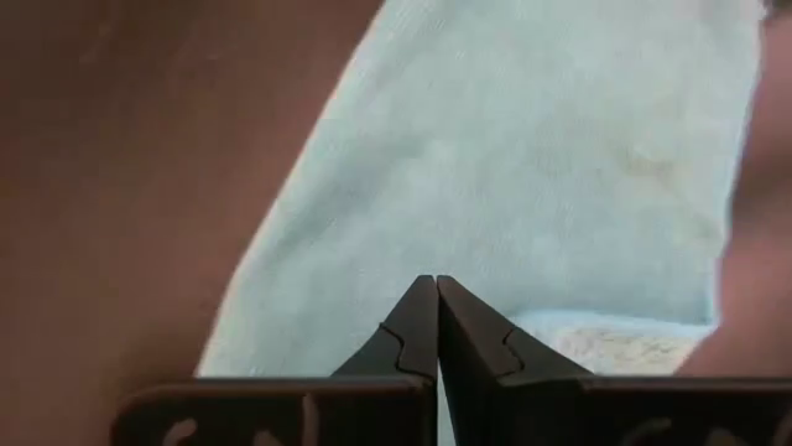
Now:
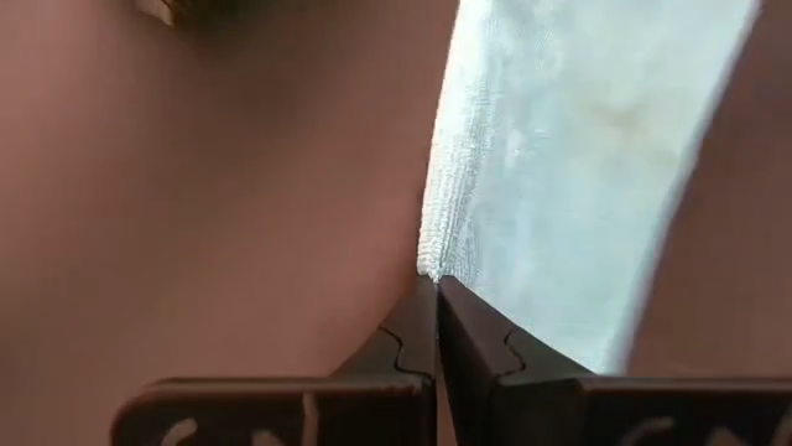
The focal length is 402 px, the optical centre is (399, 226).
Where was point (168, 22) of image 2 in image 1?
out of view
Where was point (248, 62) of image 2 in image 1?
out of view
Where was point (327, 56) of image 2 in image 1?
out of view
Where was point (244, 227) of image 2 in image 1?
out of view
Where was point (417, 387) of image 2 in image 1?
on the gripper
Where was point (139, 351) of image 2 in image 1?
out of view
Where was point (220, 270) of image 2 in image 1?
out of view
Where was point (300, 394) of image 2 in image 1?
on the gripper
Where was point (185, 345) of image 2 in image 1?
out of view
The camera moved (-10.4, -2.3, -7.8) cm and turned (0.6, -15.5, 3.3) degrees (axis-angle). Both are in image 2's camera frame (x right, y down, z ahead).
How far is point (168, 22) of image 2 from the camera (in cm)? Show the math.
In image 1: out of view, so can't triangulate
Depth by eye ~ 24.5 cm
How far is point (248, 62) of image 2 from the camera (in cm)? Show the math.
In image 1: out of view, so can't triangulate
Depth by eye ~ 23.8 cm
